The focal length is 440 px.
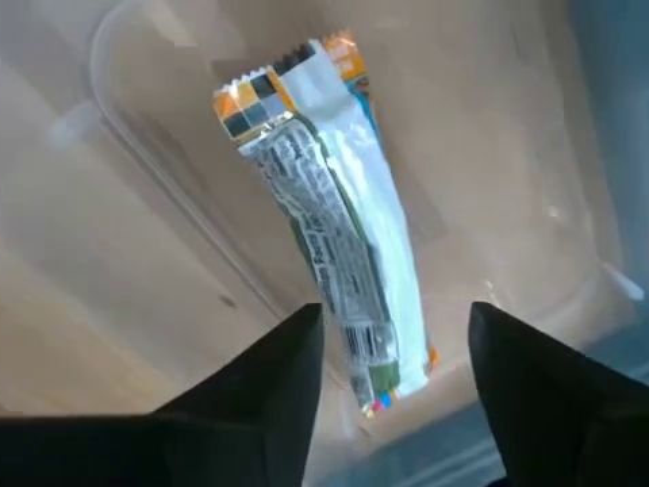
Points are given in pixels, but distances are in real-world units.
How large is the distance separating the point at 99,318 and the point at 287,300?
2.62 inches

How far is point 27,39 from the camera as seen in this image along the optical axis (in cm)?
11.3

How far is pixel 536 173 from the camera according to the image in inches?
5.77

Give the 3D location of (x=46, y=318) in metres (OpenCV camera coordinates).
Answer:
(-0.096, 0.026, 0.158)

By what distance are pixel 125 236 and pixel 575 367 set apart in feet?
0.430

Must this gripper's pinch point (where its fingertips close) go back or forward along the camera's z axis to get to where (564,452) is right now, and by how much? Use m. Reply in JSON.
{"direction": "back", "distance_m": 0.045}

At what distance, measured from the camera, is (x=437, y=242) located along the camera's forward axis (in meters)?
0.158

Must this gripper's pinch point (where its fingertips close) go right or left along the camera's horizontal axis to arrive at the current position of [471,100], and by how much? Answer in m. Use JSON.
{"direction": "right", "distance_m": 0.027}

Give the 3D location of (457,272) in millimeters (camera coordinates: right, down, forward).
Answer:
(52, 11, 166)

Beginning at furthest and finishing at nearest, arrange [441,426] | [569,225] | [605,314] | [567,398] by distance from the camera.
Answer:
1. [441,426]
2. [605,314]
3. [569,225]
4. [567,398]

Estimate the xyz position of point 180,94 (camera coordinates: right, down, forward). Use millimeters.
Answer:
(-39, -41, 123)

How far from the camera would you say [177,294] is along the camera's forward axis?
0.159m

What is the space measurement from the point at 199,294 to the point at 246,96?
0.082 meters

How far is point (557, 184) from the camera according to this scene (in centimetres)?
15.0

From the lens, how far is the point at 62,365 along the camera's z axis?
0.170 metres

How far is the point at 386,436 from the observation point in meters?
0.217

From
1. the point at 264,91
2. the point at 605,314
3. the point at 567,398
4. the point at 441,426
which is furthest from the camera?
the point at 441,426

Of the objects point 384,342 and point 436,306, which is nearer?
point 384,342

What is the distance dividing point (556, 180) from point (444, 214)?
41mm

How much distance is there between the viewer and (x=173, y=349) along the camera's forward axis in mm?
172

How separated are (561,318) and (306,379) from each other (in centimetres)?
14.8

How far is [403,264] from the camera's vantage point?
12.2 centimetres

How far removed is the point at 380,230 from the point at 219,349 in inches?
3.68

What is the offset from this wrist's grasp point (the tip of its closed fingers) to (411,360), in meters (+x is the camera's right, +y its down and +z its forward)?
(0.010, 0.018, 0.029)

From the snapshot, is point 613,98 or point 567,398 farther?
point 613,98

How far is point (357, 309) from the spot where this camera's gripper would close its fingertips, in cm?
2.0
